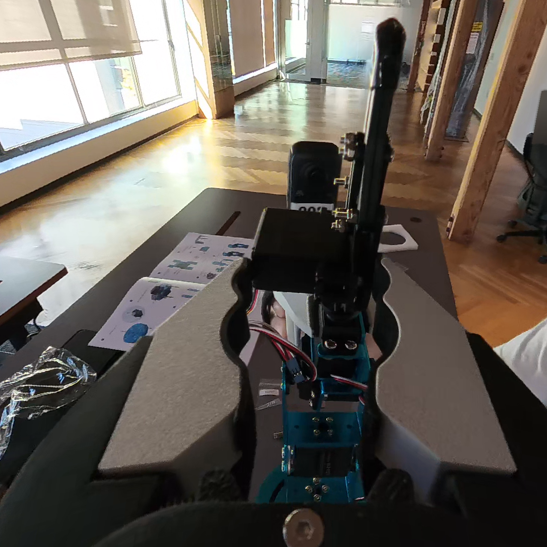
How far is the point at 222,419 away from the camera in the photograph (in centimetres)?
7.1

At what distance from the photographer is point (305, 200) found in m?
0.31

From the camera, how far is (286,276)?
147 millimetres

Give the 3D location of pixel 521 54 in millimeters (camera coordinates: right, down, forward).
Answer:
(1626, -1426, 2137)

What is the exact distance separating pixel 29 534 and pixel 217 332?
0.05 m

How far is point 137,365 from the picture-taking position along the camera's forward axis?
8.7 cm

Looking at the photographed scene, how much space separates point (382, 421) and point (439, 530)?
22 mm

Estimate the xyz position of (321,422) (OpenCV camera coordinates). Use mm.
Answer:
(35, 104, 233)

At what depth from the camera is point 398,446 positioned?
64mm

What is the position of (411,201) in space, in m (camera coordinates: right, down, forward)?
(1.526, -0.782, 3.651)

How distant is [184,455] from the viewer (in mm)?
65

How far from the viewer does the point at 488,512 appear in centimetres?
5.0

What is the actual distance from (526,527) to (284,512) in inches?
1.48

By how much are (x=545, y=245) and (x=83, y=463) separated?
371.8 centimetres

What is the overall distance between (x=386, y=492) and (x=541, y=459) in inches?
1.17

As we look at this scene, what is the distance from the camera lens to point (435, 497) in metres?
0.06

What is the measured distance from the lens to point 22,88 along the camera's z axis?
3933 mm
